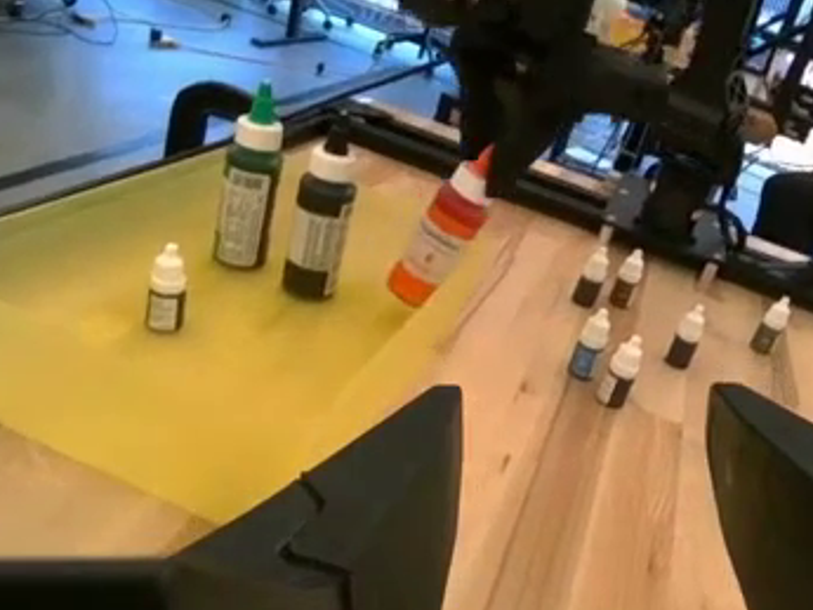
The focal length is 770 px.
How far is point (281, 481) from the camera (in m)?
0.30
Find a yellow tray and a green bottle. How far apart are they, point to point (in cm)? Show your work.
Yellow tray: pixel (210, 410), depth ≈ 28.9 cm
Green bottle: pixel (250, 168), depth ≈ 46.9 cm
Gap in the image plane ≈ 13.0 cm
Depth gap = 46.9 - 28.9 = 18.0 cm
Straight-line distance = √(gap in the image plane² + depth gap²) = √(13.0² + 18.0²) = 22.2 cm
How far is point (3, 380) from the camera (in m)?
0.31
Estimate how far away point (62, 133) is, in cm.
270.3
